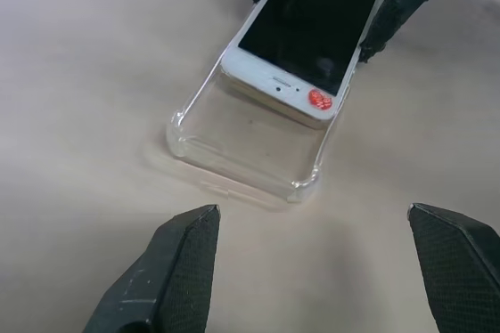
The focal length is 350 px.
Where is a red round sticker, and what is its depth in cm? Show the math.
Position in the image: (319, 101)
Opposite edges: (309, 94), (331, 107)
Apparent span = √((331 - 309)² + (107 - 94)²) = 26 px
Actual span ≈ 1.0 cm
Depth = focal length × actual span / apparent span = 350 × 1.0 / 26 = 13.5 cm
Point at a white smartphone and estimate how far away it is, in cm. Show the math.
Position in the image: (294, 53)
Opposite edges: (250, 15), (357, 58)
Apparent span = √((357 - 250)² + (58 - 15)²) = 115 px
Actual span ≈ 5.1 cm
Depth = focal length × actual span / apparent span = 350 × 5.1 / 115 = 15.5 cm
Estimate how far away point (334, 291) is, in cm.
11.7
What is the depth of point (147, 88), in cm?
13.4
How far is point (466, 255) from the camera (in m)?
0.07
